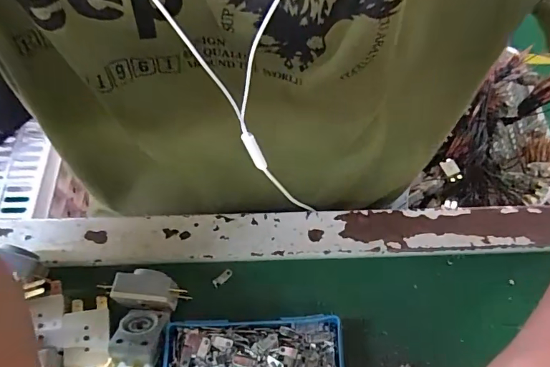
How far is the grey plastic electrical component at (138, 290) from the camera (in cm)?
30.2
